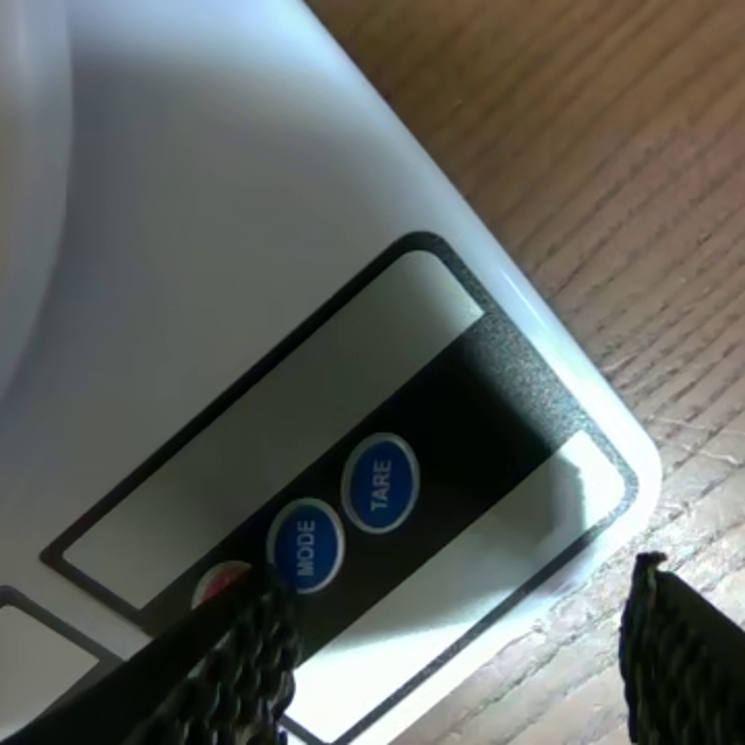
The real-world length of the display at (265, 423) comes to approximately 6.4 centimeters.
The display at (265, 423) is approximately 1.3 centimeters in width.
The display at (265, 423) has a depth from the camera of 9.0 centimeters.
